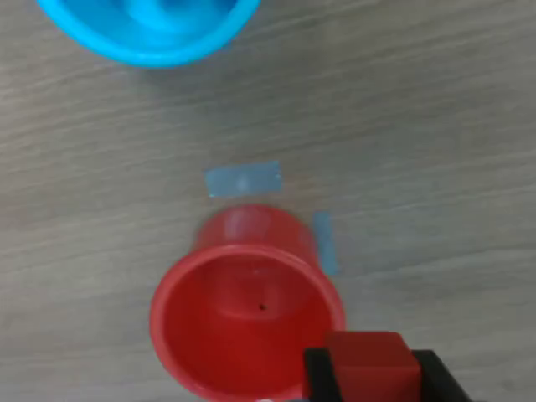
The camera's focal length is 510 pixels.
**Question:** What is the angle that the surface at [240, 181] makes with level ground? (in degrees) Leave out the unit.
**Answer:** 0

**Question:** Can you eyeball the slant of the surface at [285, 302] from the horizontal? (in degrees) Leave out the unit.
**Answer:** 14

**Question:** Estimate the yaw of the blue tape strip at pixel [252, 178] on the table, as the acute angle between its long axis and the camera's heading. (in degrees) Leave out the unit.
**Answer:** 79

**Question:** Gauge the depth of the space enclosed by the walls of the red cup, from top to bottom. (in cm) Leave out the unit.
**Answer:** 6.9

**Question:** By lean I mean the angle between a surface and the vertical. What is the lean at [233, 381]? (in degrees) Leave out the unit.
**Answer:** 5

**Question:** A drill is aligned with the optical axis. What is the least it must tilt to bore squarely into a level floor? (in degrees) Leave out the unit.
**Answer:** 21

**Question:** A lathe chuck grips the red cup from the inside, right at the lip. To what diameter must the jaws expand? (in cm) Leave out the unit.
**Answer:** 8.2

